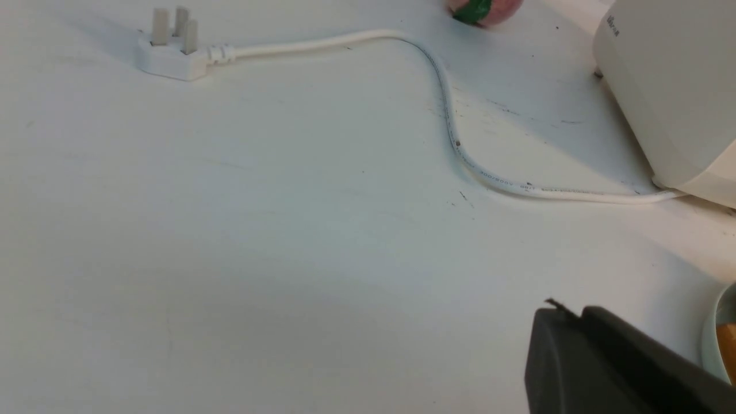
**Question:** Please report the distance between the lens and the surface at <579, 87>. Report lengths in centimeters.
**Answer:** The depth is 50.0 centimeters.

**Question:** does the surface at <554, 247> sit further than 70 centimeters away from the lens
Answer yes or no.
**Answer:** no

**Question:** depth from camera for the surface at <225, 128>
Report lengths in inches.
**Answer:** About 11.5 inches from the camera.

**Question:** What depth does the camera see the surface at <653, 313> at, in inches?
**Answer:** 12.3 inches or so.

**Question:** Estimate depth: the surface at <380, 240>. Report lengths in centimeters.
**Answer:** Somewhere near 27.6 centimeters.

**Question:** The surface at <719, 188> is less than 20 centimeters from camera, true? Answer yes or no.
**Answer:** no

